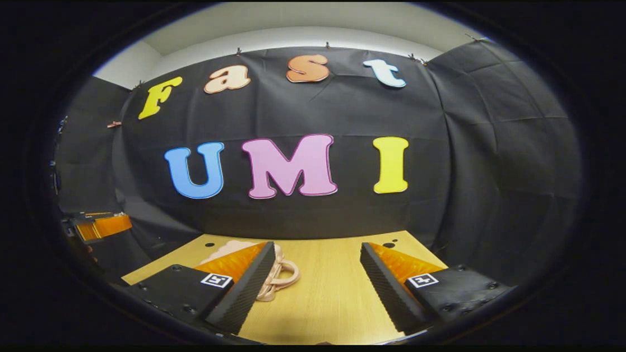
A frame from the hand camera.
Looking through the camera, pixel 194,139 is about 63.3 centimetres away.
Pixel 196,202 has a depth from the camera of 67.3 centimetres.
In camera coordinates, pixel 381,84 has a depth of 59.7 centimetres.
